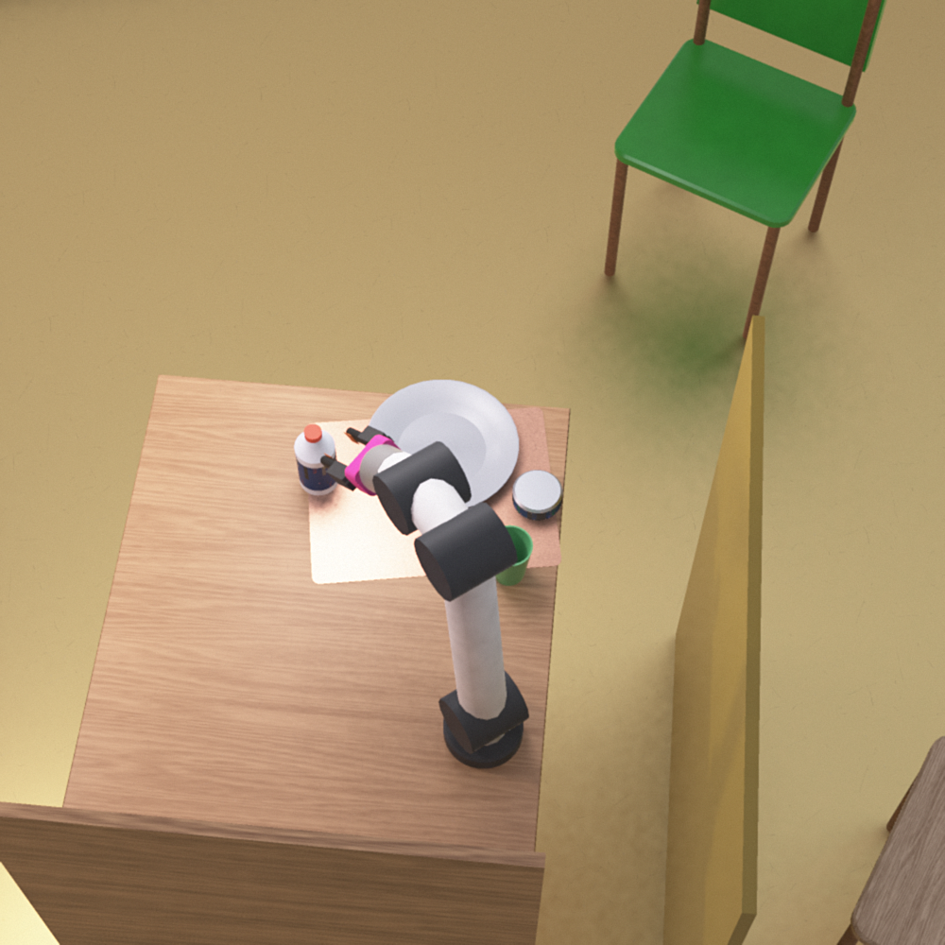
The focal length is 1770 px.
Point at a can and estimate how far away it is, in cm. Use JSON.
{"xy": [537, 495], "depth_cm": 298.2}
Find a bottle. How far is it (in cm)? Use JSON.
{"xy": [310, 459], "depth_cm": 292.7}
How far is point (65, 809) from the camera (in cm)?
230.3
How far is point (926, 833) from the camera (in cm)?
317.4
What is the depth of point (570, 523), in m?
4.019
